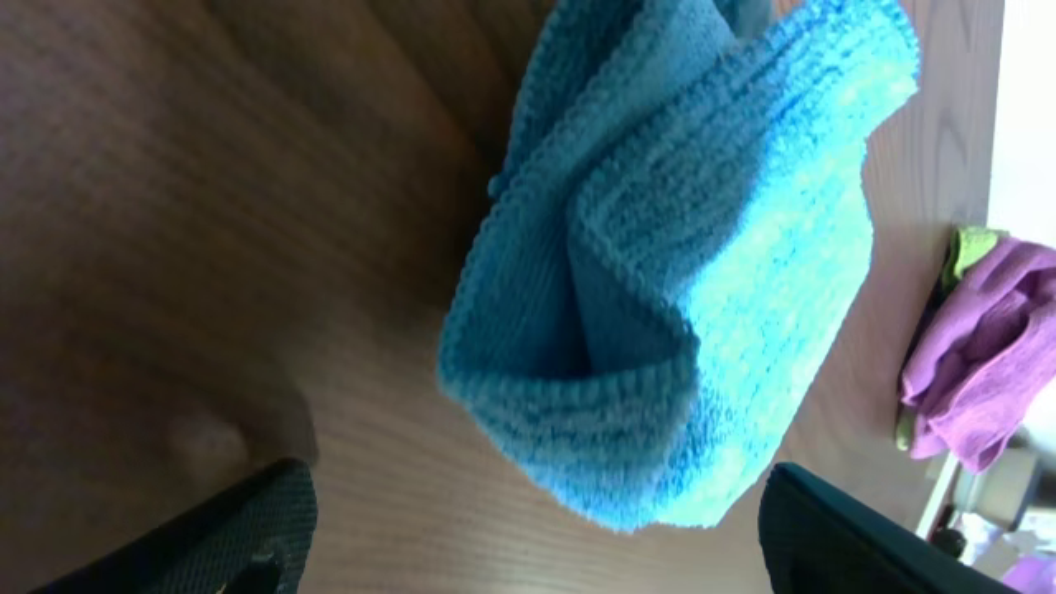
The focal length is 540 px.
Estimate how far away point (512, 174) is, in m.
0.095
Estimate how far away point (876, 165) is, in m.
0.270
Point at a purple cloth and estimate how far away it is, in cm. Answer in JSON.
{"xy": [980, 365], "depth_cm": 43.0}
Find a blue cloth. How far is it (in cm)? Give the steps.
Pixel: (665, 271)
Edges: (586, 515), (738, 42)
Span in the image = √((738 − 586)² + (515 − 42)²) = 497 px
True span ≈ 9.2 cm
Depth = focal length × true span / span in the image = 540 × 9.2 / 497 = 10.0 cm
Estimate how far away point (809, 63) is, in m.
0.095
